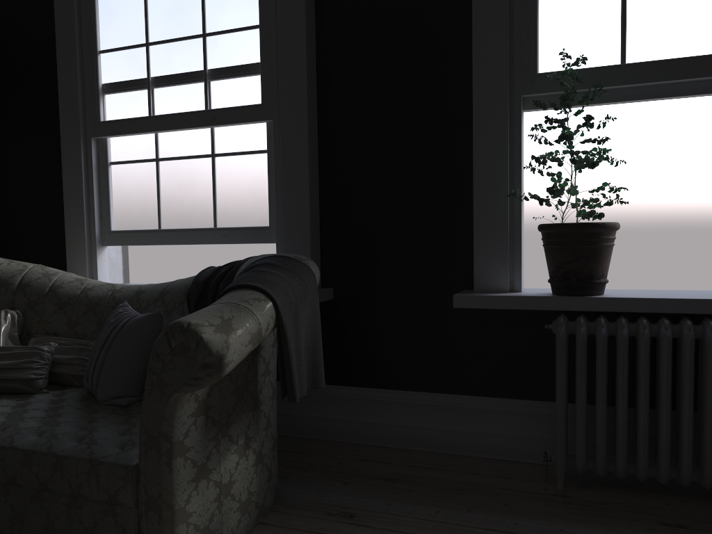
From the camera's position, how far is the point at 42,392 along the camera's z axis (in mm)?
3081

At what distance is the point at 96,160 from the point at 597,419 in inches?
136

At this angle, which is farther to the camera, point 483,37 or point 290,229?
point 290,229

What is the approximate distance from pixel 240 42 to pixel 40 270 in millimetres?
1826

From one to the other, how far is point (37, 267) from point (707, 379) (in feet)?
12.0

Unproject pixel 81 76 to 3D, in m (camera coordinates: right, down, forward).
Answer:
(-1.82, -1.34, 4.09)

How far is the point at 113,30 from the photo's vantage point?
400 cm

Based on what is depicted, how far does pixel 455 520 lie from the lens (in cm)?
262

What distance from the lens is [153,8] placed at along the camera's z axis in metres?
3.88

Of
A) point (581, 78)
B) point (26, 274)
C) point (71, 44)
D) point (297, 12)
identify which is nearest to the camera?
point (581, 78)

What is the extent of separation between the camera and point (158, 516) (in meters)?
2.11

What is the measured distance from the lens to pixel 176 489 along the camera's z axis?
6.90 feet

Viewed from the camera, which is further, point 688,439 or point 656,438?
point 656,438

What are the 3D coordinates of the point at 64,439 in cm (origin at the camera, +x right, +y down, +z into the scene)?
(-113, 62, 240)

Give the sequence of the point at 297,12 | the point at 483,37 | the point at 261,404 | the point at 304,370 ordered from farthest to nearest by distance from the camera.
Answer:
the point at 297,12
the point at 483,37
the point at 261,404
the point at 304,370

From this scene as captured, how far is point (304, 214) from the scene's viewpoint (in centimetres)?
353

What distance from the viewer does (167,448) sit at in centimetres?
208

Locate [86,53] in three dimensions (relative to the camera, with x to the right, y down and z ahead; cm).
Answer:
(-177, -148, 406)

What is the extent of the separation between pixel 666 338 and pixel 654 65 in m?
1.27

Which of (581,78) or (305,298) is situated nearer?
(305,298)

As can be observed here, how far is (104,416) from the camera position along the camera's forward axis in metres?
2.65

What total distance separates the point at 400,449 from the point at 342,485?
1.94 feet

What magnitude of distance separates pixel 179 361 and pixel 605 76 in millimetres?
2345
